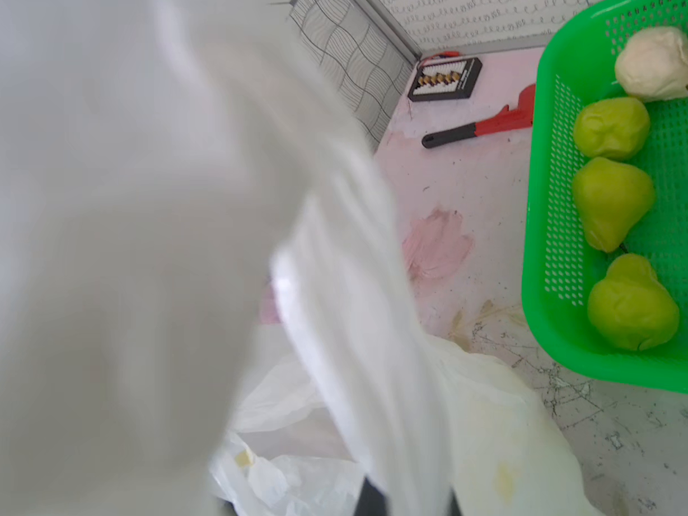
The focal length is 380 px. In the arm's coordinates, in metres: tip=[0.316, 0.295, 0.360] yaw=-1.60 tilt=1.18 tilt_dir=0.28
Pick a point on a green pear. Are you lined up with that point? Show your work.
Green pear: at (634, 314)
Going straight down, the gripper lands at: (648, 476)
Error right in the picture ≈ 0.036 m (measured parallel to the ground, though from here the point appears left of the landing spot)
Error up in the picture ≈ 0.103 m
Picture right, in the arm's axes = (cos(yaw), sin(yaw)) = (cos(-1.60), sin(-1.60)) = (-0.029, -1.000)
Picture up, in the arm's axes = (-sin(yaw), cos(yaw)) = (1.000, -0.029)
Move = error right * picture right + error up * picture up = 0.036 * (-0.029, -1.000) + 0.103 * (1.000, -0.029) = (0.102, -0.039) m
Target = tip + move = (0.316, 0.295) + (0.102, -0.039) = (0.418, 0.256) m
Length of the move = sqrt(0.102^2 + (-0.039)^2) = 0.109 m
Lined up (within 0.02 m)? 0.109 >= 0.02, so no
